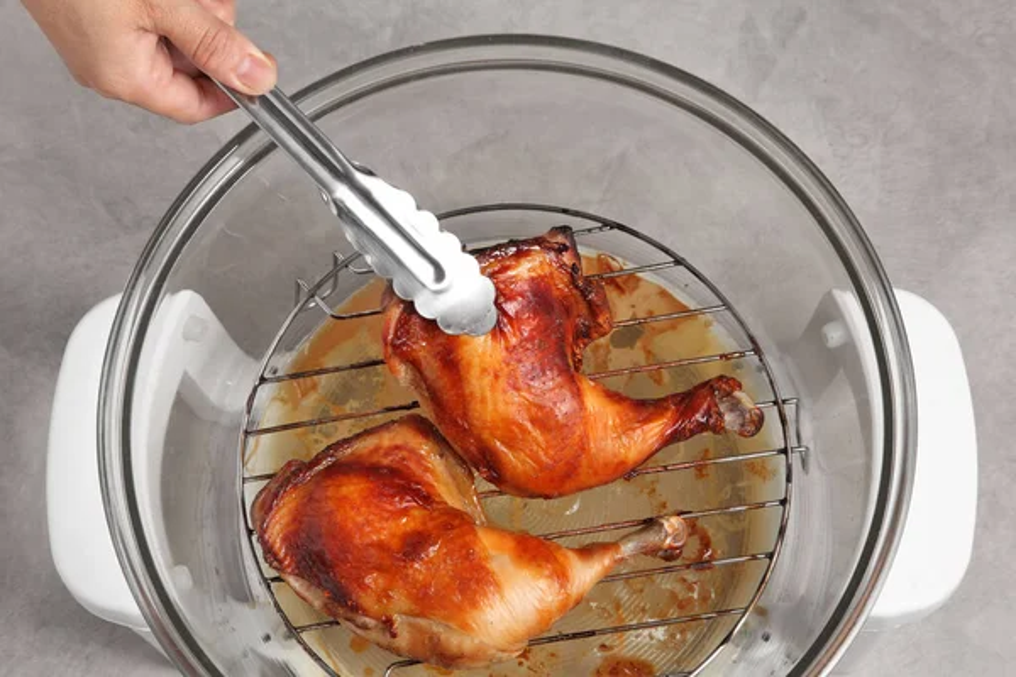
What's the minimum gripper opening that fits around the chicken drumstick at x=425, y=549? -> 91 millimeters
What is the longest measurement of the chicken drumstick at x=425, y=549? -> 182 millimeters
The chicken drumstick at x=425, y=549 is how far from the camera? -> 721 millimeters
